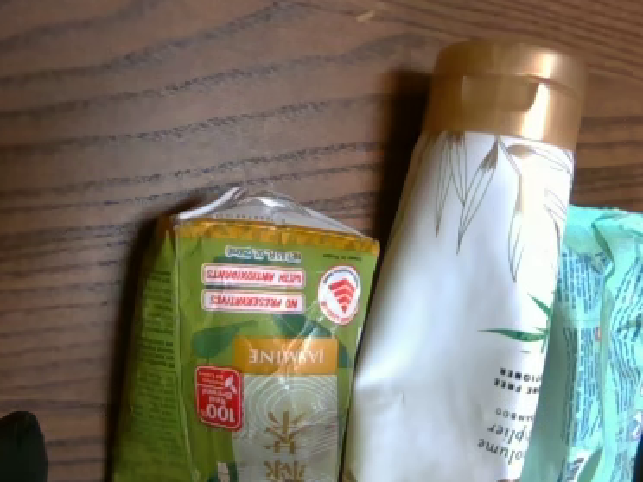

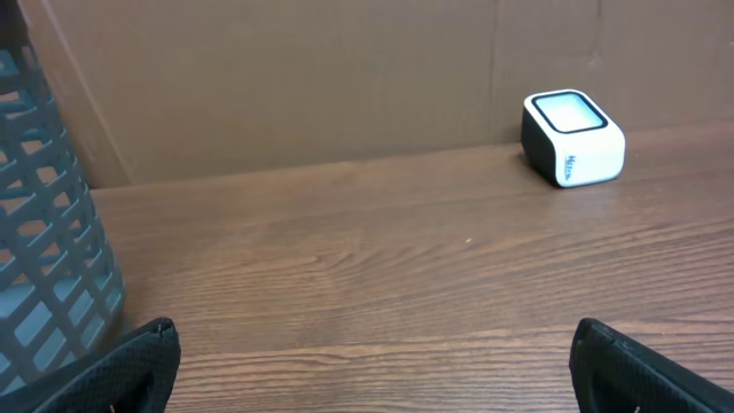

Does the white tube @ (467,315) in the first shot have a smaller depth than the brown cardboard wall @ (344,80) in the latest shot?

Yes.

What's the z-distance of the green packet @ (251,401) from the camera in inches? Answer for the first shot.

5.2 inches.

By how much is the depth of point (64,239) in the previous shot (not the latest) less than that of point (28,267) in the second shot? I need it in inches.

2.5 inches.

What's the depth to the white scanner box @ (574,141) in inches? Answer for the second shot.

17.3 inches.

